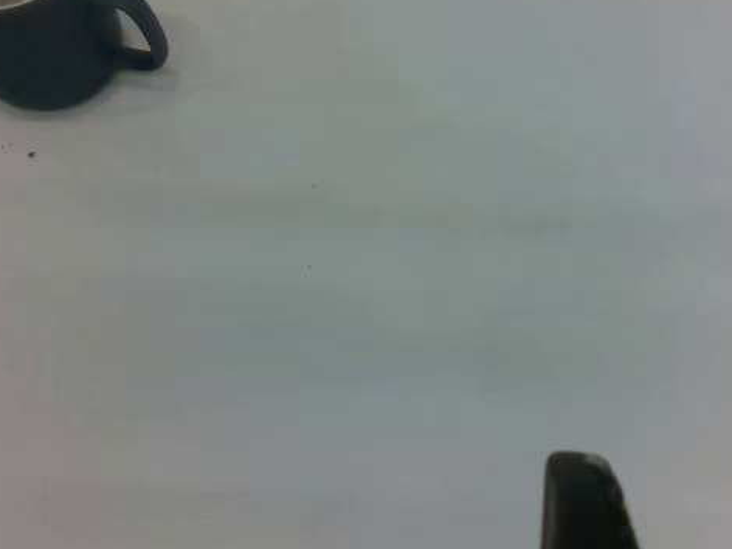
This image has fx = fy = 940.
* **true distance pixel (591,17) to pixel (464,497):** 32.9 cm.
* **pixel of the grey cup:** (27,13)
